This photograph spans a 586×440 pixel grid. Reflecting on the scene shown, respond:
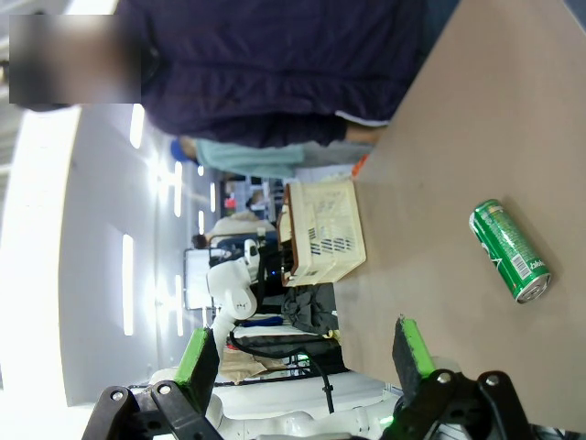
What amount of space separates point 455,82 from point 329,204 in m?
0.534

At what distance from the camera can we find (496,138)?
38.0 cm

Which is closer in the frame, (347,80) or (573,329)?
(573,329)

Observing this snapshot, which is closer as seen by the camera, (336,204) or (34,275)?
(336,204)

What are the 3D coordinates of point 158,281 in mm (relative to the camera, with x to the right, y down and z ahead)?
(-1366, 537, 3080)

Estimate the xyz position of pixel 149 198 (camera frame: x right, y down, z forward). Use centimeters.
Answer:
(-150.9, -29.7, 318.7)

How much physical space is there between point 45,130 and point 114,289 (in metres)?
1.417

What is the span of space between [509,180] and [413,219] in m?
0.281

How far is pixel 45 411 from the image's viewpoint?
1.582 meters

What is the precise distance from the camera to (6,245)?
1643mm

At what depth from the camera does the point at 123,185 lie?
2.828m

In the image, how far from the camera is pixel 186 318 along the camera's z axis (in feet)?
11.050

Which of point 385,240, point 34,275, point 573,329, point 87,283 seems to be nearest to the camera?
point 573,329

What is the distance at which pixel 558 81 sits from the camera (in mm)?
255

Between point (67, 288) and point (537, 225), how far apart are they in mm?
2621

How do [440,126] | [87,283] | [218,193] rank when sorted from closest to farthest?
[440,126] → [87,283] → [218,193]

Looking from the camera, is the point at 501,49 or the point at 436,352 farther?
the point at 436,352

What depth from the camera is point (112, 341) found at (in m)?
2.323

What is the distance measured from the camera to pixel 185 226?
147.57 inches

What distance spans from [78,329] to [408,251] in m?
2.392

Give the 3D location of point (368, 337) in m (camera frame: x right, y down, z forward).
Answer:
(0.209, 0.322, 0.924)

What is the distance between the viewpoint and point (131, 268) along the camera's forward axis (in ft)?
9.054

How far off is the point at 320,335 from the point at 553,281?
4.627 ft
